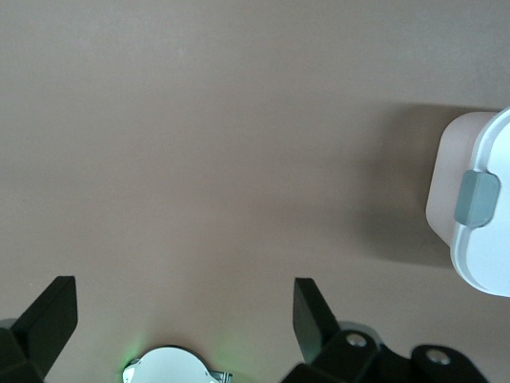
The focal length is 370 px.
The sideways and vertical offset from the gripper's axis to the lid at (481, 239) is 0.332 m right and 0.057 m down.
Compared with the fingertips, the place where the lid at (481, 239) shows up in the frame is higher.
